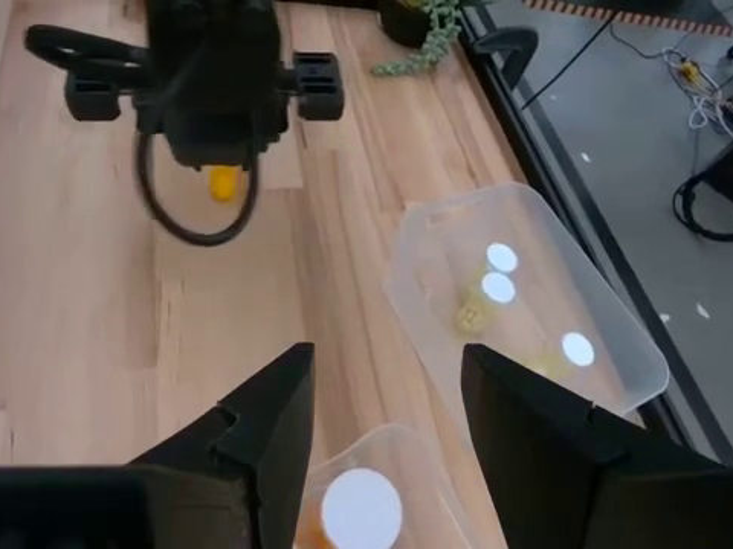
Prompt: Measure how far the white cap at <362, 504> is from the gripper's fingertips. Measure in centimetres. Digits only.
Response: 19.1

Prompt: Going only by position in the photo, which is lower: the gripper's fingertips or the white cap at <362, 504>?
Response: the white cap at <362, 504>

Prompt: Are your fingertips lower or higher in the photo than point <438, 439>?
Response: higher

